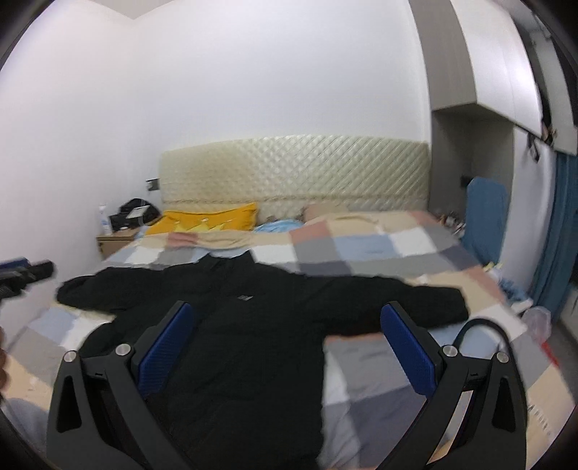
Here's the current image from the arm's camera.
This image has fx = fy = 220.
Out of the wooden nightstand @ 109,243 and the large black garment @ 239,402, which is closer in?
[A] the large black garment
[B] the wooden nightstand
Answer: [A] the large black garment
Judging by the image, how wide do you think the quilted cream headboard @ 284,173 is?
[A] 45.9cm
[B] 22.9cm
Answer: [A] 45.9cm
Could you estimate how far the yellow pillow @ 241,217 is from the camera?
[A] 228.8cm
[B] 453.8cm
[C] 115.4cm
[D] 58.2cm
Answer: [C] 115.4cm
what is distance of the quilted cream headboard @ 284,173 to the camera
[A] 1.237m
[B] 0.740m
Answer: [A] 1.237m
